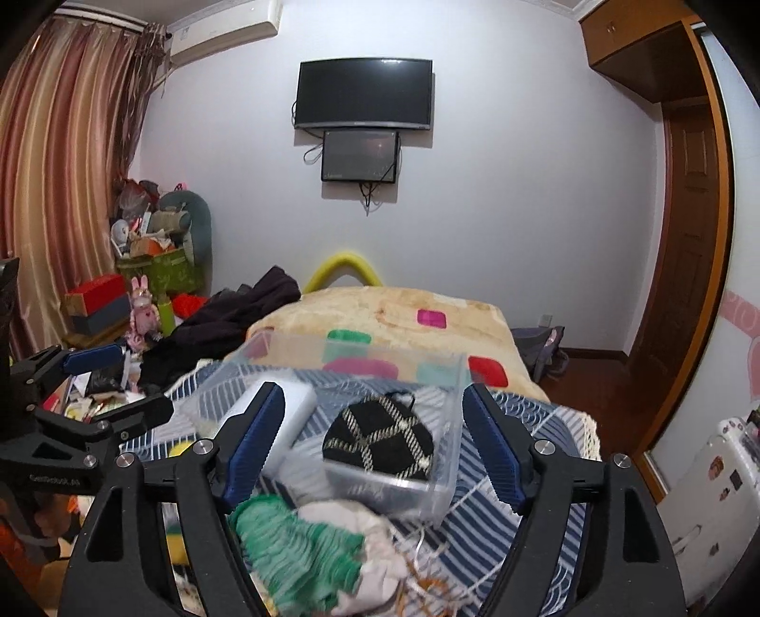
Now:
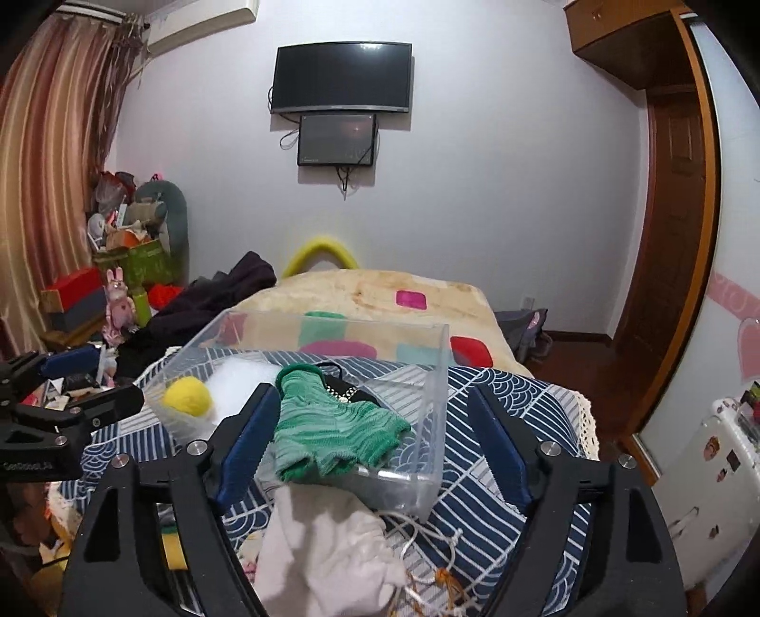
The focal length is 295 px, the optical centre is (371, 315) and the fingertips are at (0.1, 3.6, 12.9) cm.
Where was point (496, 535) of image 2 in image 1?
[500, 542]
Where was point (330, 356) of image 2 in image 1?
[354, 375]
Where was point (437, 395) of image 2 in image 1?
[454, 414]
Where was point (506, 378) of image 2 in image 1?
[518, 400]
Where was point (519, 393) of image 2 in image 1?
[529, 415]
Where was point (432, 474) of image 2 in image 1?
[446, 487]
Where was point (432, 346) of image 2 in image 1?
[450, 366]
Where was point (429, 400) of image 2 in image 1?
[446, 420]
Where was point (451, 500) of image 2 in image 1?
[461, 510]
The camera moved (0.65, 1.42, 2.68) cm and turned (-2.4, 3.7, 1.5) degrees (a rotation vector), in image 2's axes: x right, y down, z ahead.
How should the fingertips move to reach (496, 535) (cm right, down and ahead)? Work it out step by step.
Match in image 1: (500, 542)
Lens distortion: too large to triangulate
Estimated depth ≈ 15.8 cm
Right of the camera ≈ 9.3 cm
Down from the camera ≈ 16.3 cm
Offset = (right, down, depth) - fingertips = (9.3, 16.3, 15.8) - (0.1, 3.6, 12.9) = (9.2, 12.7, 2.9) cm
Between the fingers? no
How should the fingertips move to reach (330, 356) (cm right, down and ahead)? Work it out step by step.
Match in image 1: (354, 375)
Lens distortion: small
Corrected for the turn = (354, 375) rotated by (2.4, -3.7, -1.5) degrees = (336, 363)
Parallax in y = 363 - 356 = 7 px, too small to triangulate
Estimated depth ≈ 32.0 cm
Right of the camera = (x - centre x) · depth / focal length = (330 - 371) · 32.0 / 295 = -4.4 cm
Down from the camera = (y - centre y) · depth / focal length = (356 - 315) · 32.0 / 295 = 4.4 cm
Offset = (right, down, depth) - fingertips = (-4.4, 4.4, 32.0) - (0.1, 3.6, 12.9) = (-4.5, 0.8, 19.1) cm
Between the fingers? no
